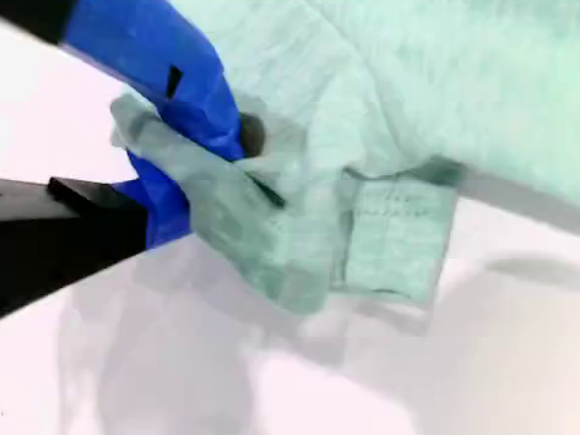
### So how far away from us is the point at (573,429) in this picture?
approx. 0.077 metres

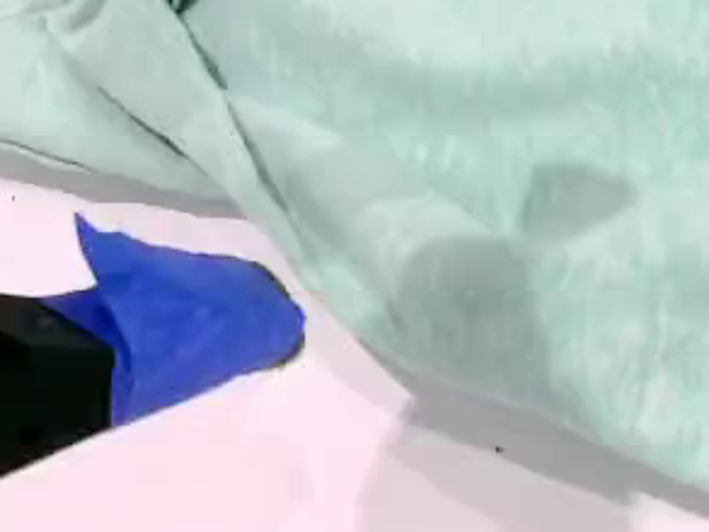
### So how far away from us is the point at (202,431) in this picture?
approx. 0.178 metres

